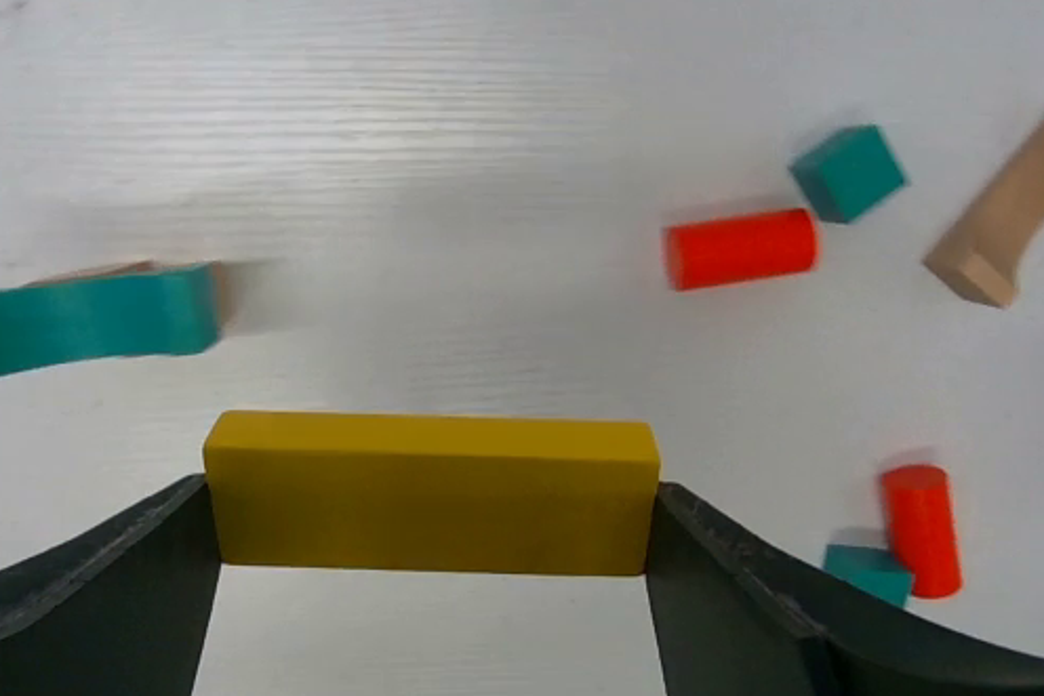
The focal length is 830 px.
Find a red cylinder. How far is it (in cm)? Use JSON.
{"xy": [752, 247], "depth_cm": 28.8}
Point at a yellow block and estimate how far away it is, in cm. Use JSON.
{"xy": [312, 488], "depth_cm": 13.9}
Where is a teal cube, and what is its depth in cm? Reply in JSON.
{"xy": [849, 173], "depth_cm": 28.2}
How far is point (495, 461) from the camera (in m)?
0.136
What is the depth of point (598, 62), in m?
0.293
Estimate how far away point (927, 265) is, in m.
0.315
